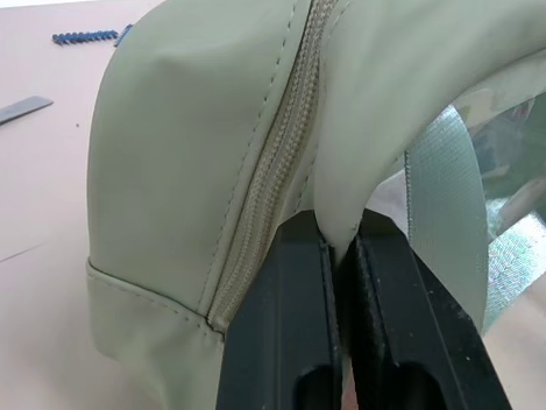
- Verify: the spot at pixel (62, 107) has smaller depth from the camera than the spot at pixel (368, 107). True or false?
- false
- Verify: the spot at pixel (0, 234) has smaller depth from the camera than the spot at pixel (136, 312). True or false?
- false
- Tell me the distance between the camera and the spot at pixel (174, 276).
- 12.2 centimeters
